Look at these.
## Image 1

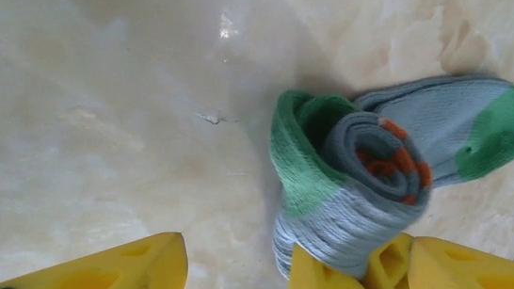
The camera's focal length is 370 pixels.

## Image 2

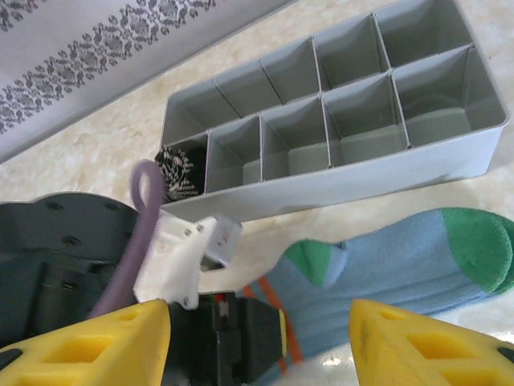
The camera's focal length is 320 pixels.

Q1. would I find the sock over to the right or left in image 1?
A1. right

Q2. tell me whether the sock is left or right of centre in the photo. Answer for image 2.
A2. right

